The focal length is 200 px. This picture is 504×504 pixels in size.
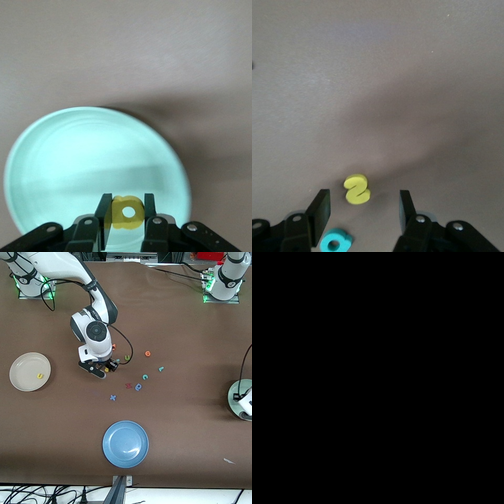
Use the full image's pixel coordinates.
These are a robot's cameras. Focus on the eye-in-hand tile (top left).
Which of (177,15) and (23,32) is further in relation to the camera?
(23,32)

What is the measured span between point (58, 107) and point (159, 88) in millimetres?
112

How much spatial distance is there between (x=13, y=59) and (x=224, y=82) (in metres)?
0.219

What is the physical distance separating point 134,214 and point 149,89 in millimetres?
117

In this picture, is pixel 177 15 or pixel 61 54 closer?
pixel 177 15

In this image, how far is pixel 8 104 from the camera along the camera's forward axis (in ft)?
0.776

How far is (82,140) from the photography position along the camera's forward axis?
22.2 centimetres

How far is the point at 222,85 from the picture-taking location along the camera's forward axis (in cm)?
19.2

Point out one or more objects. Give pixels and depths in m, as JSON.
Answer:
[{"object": "green plate", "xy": [65, 157], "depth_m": 0.230}]

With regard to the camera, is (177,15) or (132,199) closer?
(132,199)

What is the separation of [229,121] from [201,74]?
0.055 meters

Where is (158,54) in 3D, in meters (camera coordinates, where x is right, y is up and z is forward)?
(0.032, 0.070, 0.197)

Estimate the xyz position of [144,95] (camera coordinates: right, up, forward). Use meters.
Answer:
(0.019, 0.031, 0.207)

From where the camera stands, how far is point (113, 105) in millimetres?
215

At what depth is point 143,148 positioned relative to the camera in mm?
210

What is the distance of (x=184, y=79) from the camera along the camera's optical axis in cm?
19.7

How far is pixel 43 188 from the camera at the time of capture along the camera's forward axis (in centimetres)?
24.0

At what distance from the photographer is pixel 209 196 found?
0.714 ft
